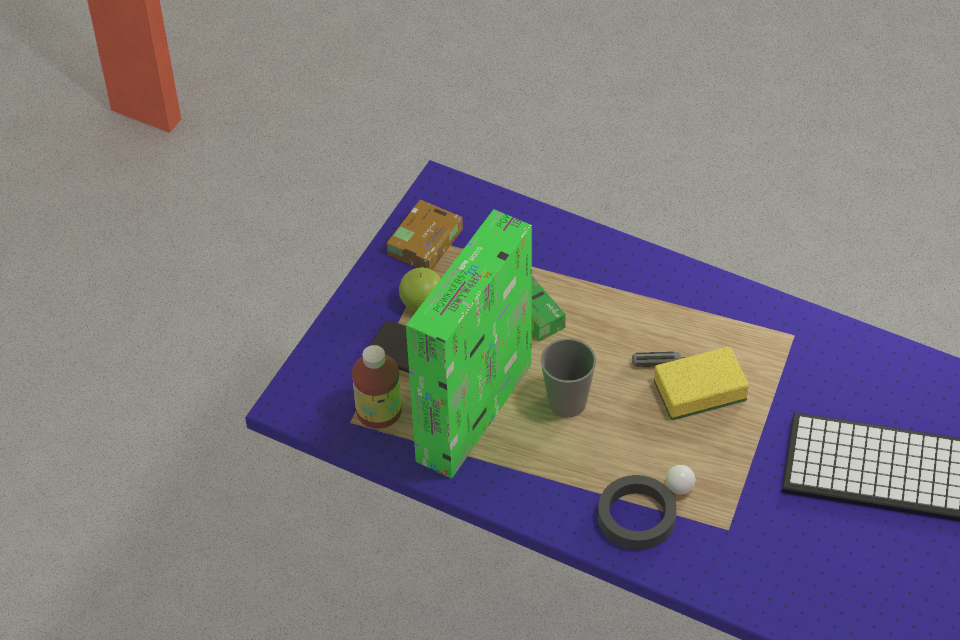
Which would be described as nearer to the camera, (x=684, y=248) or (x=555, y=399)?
(x=555, y=399)

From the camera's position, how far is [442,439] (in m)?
2.909

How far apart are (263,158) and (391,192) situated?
28.0 cm

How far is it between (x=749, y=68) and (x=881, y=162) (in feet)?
1.199

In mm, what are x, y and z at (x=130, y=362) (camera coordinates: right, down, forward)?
(-660, 80, 4119)

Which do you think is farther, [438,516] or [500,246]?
[438,516]

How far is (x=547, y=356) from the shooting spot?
2.995m

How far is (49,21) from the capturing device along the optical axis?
15.416ft

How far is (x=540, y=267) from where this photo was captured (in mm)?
3202

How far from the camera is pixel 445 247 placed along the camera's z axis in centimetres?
321.4

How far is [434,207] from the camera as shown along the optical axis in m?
3.240

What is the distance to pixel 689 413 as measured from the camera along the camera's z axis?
3025mm

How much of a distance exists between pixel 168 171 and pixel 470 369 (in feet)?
5.633

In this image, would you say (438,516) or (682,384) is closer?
(682,384)

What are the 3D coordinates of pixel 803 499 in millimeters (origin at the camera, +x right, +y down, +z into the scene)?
(436, 242, 2940)

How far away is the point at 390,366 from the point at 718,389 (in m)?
0.455

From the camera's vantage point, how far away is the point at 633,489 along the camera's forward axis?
2.943m
